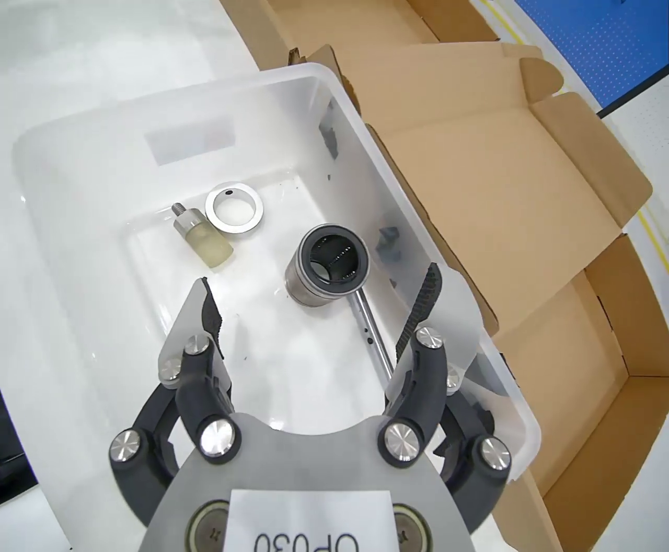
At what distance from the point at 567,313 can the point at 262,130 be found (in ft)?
1.355

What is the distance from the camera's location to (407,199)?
0.539 ft

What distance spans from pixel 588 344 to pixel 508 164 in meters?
0.257

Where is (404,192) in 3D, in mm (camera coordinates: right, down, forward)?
(57, -50, 165)

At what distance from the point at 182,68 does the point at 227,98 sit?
0.166 metres

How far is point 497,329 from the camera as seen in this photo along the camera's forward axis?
0.482 ft

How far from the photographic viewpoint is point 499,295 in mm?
207

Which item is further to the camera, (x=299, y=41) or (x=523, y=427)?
(x=299, y=41)

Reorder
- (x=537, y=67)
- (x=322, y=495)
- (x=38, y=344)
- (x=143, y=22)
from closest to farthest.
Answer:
(x=322, y=495)
(x=38, y=344)
(x=143, y=22)
(x=537, y=67)

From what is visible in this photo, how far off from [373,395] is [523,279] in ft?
0.559

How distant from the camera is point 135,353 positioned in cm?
19.2

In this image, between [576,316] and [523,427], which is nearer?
[523,427]

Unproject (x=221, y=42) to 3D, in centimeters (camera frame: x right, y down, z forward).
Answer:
(-10.8, -26.0, 28.3)

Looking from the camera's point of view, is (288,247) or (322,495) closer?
(322,495)

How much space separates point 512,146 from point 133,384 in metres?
0.441

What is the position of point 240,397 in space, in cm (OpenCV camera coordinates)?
(-6.0, 10.1, 20.0)

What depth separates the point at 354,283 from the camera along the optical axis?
0.591ft

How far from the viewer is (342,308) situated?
23.6 centimetres

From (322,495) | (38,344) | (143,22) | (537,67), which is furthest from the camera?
(537,67)

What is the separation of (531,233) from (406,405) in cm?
26.5

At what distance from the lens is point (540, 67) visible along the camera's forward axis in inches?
11.76

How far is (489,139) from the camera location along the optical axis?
0.278 m

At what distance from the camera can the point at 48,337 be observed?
0.593ft
